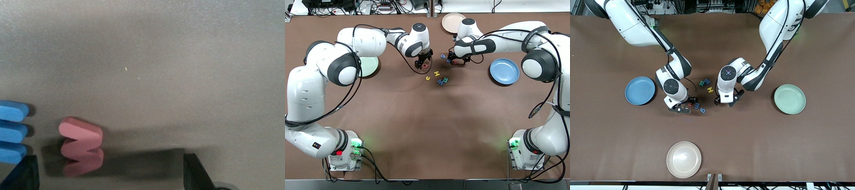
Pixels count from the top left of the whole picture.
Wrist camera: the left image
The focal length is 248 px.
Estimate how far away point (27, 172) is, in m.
0.13
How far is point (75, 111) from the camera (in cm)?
14.7
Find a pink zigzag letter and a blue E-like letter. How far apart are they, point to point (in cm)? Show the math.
Pink zigzag letter: at (81, 145), depth ≈ 14.4 cm
Blue E-like letter: at (4, 130), depth ≈ 14.2 cm
Difference in the image plane ≈ 4.5 cm
Depth difference = 14.4 - 14.2 = 0.2 cm
Distance = √(difference in the image plane² + depth difference²) = √(4.5² + 0.2²) = 4.5 cm
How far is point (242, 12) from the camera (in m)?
0.13
